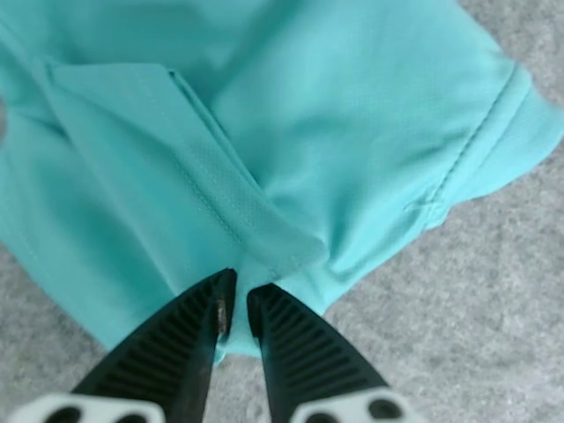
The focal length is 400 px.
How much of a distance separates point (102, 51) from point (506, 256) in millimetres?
183

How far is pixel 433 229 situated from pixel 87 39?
156 millimetres

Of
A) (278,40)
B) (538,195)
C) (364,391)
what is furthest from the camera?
(538,195)

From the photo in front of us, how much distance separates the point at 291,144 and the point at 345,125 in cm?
2.2

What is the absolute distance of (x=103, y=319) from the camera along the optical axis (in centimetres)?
15.5

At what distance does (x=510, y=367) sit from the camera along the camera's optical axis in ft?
0.581

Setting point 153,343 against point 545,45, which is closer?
point 153,343

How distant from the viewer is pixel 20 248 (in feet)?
0.524

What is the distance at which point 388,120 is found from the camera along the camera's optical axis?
0.147 metres

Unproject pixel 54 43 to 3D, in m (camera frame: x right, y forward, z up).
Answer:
(-0.088, 0.151, 0.064)

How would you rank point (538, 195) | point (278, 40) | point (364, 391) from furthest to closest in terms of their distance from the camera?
1. point (538, 195)
2. point (278, 40)
3. point (364, 391)

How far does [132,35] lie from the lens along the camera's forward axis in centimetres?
15.0

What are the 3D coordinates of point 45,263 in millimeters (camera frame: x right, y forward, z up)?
(-95, 157, -20)

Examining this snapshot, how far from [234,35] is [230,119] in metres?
0.030

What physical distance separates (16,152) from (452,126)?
0.165 meters

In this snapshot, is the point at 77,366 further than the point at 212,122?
Yes

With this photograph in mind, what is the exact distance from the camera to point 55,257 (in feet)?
0.507

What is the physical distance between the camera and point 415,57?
0.145 metres

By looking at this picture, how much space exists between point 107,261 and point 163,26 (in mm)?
91

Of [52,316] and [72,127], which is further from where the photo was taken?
[52,316]

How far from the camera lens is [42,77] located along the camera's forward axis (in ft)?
0.485

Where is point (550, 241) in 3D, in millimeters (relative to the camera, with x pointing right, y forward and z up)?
(112, 171, -13)

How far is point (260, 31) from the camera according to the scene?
0.474ft
